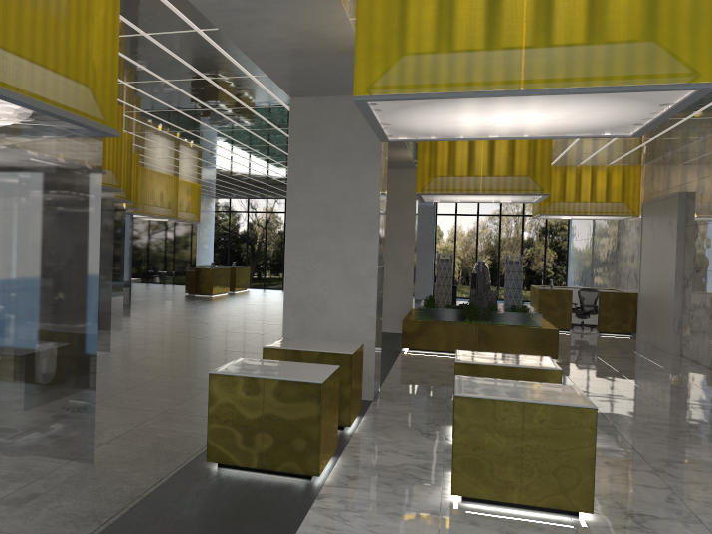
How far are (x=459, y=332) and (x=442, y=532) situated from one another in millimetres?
15306

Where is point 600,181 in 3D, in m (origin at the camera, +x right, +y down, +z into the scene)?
(8.10, -3.00, 33.69)

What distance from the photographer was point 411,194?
2937cm

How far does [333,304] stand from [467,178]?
8.67m

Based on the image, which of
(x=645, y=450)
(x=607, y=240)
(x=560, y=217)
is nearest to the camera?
(x=645, y=450)

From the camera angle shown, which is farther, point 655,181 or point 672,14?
point 655,181

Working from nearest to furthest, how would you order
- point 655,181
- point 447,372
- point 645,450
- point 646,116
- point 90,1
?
point 90,1, point 646,116, point 645,450, point 447,372, point 655,181

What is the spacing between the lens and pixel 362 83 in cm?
900

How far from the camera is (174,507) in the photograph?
8316 millimetres

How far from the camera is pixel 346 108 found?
15.7 metres

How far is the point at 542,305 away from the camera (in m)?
33.7

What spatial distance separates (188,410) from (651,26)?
26.8ft

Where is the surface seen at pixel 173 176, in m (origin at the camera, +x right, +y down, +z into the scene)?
(-8.13, -4.19, 38.72)

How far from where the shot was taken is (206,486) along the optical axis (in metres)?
9.17

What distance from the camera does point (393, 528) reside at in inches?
335

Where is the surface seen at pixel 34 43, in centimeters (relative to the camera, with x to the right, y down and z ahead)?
(-289, -210, 744)

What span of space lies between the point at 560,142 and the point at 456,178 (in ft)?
16.5

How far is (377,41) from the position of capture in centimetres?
897

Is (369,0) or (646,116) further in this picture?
(646,116)

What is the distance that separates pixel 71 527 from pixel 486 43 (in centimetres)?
603

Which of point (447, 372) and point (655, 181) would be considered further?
point (655, 181)

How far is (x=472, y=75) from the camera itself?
8.90m

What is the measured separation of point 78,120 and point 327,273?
789 cm
